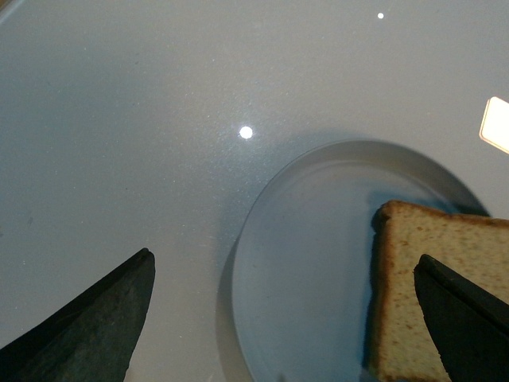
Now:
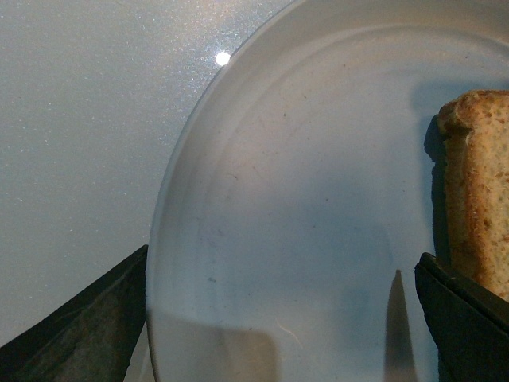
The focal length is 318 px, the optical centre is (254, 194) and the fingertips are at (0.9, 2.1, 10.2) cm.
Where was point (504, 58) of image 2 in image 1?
[416, 186]
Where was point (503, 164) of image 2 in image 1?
[403, 236]
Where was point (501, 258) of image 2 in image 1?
[397, 282]
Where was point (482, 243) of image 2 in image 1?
[388, 272]
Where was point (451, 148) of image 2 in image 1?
[383, 226]
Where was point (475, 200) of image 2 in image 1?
[387, 252]
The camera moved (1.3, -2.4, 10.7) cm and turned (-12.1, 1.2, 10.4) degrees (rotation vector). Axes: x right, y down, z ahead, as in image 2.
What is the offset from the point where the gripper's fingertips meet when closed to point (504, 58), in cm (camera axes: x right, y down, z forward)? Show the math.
Match in image 1: (416, 186)
Lens distortion: small
With the camera's turn undone = (416, 186) rotated by (12.1, -1.2, -10.4) degrees = (403, 88)
Parallax in x = 403 − 504 = -101 px
Pixels from centre = 403 − 254 = 149 px
Depth = (focal length × move right − pixels from centre × move ahead) ÷ parallax = (318 × 1.3 − 149 × 10.7) ÷ (-101) = (413.4 − 1594.3) ÷ (-101) = -1180.9 ÷ (-101) = 11.7 cm
Right of the camera = (x − centre x) × depth ÷ focal length = (504 − 254) × 11.7 ÷ 318 = 9.2 cm
Down from the camera = (y − centre y) × depth ÷ focal length = (58 − 194) × 11.7 ÷ 318 = -5.0 cm
Offset = (right, down, depth) − fingertips = (9.2, -5.0, 11.7) − (0.9, 2.1, 10.2) = (8.3, -7.1, 1.5) cm
If I closed now, would that point be between the fingertips? no
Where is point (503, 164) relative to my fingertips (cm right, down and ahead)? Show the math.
Match in image 1: (403, 236)
Lens distortion: small
With the camera's turn undone = (403, 236) rotated by (12.1, -1.2, -10.4) degrees = (394, 142)
Parallax in x = 394 − 503 = -109 px
Pixels from centre = 394 − 254 = 140 px
Depth = (focal length × move right − pixels from centre × move ahead) ÷ parallax = (318 × 1.3 − 140 × 10.7) ÷ (-109) = (413.4 − 1498) ÷ (-109) = -1084.6 ÷ (-109) = 10.0 cm
Right of the camera ≈ 8.0 cm
Down from the camera ≈ -1.0 cm
Offset = (right, down, depth) − fingertips = (8.0, -1.0, 10.0) − (0.9, 2.1, 10.2) = (7.1, -3.1, -0.2) cm
If I closed now, would that point be between the fingertips? no
